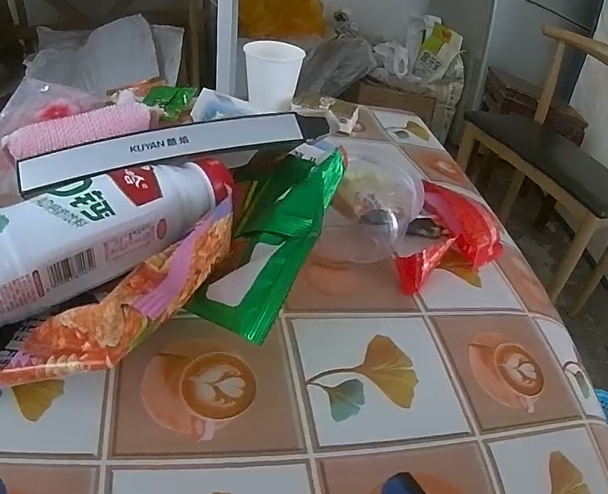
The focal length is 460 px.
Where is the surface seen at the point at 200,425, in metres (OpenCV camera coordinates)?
(-0.048, 0.085, 0.202)

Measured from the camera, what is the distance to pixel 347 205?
0.998 feet

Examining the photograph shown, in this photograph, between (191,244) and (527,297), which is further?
(527,297)

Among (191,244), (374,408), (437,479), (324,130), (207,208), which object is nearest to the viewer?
(191,244)

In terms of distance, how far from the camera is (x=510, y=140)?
0.911 metres

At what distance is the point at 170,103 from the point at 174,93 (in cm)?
2.2

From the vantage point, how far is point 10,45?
1.129 m

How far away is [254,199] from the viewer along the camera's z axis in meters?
0.297

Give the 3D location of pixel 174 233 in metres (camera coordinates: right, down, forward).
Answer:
(-0.071, -0.008, 0.247)

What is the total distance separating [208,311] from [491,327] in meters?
0.203

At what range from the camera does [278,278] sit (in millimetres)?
212

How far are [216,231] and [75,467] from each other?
0.127m

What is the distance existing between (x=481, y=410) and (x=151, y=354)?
7.56 inches

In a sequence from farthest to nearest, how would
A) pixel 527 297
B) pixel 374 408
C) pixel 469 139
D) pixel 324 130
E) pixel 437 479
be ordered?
1. pixel 469 139
2. pixel 527 297
3. pixel 324 130
4. pixel 374 408
5. pixel 437 479

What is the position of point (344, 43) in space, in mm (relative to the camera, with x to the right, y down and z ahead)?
(166, -679, 1426)

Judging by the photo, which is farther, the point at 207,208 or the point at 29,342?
the point at 207,208

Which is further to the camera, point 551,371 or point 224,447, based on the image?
point 551,371

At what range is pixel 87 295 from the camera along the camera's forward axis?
223 millimetres

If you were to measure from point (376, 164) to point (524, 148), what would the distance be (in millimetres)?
740

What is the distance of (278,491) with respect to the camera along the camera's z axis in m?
0.182

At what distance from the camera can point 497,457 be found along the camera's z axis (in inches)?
8.52

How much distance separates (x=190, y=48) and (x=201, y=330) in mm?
1477

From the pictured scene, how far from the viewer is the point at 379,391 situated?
24.0 centimetres
